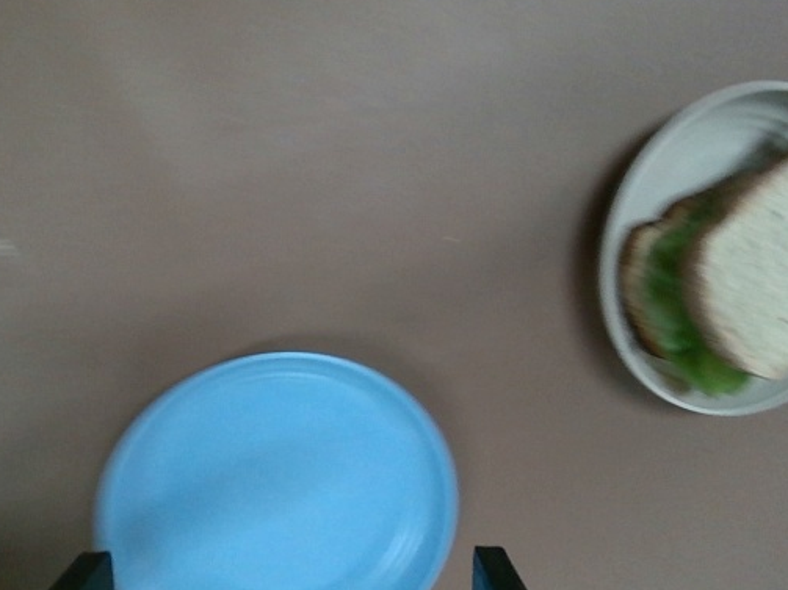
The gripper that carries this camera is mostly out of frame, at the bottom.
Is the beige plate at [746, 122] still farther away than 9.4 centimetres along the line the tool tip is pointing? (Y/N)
Y
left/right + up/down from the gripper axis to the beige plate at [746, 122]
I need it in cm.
right 25.7, up 17.1
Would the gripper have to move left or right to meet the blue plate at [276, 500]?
left
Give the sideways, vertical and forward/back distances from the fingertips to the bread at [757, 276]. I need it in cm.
right 24.5, up 7.9, forward 18.0
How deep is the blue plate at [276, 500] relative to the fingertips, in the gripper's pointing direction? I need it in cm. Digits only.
18.7
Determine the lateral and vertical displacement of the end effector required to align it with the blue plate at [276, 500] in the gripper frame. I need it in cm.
left 2.5, down 5.2
